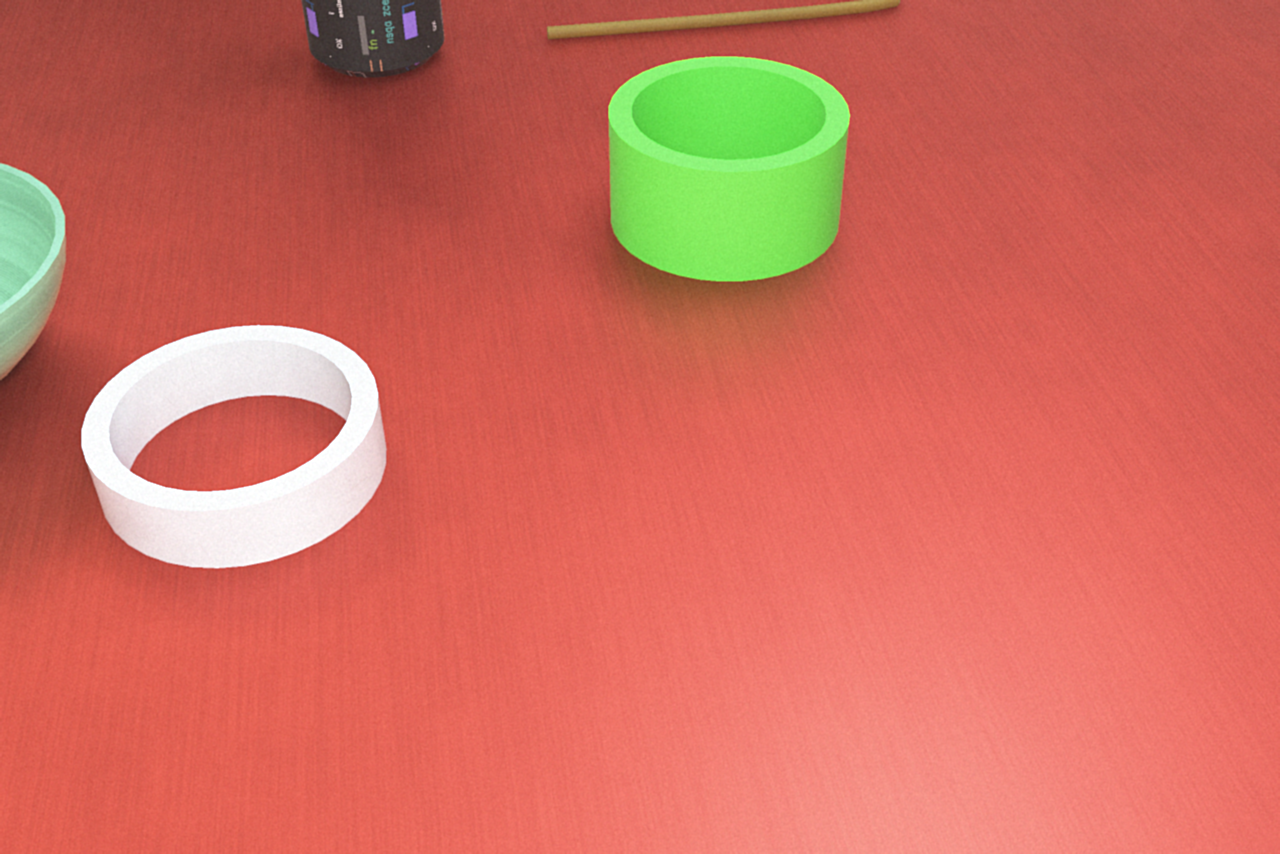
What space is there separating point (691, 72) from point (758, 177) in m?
0.08

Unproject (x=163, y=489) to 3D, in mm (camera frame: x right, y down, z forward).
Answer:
(-143, 19, 431)

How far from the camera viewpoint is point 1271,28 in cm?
72.4

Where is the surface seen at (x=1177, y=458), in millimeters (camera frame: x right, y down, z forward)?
(177, 10, 476)

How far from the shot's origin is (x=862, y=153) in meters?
0.63

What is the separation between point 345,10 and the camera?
66.1cm

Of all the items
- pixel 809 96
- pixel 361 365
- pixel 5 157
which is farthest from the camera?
pixel 5 157

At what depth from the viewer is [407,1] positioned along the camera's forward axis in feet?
2.18

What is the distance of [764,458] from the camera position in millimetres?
477

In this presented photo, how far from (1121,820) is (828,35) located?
0.46 meters

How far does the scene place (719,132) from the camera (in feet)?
2.00

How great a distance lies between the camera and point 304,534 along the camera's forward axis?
1.453 ft

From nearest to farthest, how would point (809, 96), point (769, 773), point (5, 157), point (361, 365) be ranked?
point (769, 773)
point (361, 365)
point (809, 96)
point (5, 157)

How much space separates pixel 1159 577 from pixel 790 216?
0.635ft

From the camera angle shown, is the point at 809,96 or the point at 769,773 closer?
the point at 769,773

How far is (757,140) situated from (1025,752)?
0.31m

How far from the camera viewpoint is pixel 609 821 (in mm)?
370

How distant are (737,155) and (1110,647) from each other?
0.936 ft

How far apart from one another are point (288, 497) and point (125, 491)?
0.05 metres

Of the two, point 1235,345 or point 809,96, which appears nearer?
point 1235,345

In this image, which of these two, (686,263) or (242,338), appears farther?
(686,263)

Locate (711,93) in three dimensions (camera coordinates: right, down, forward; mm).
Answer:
(30, -138, 597)

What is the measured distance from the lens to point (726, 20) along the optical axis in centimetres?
72.5
